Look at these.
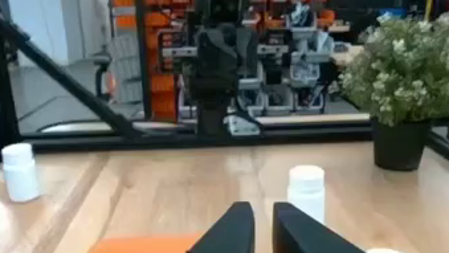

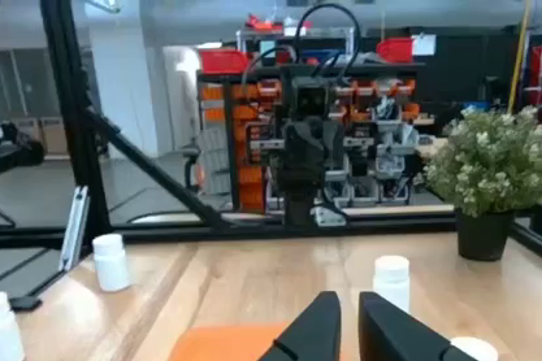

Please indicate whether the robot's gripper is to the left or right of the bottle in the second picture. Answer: left
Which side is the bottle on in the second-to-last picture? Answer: right
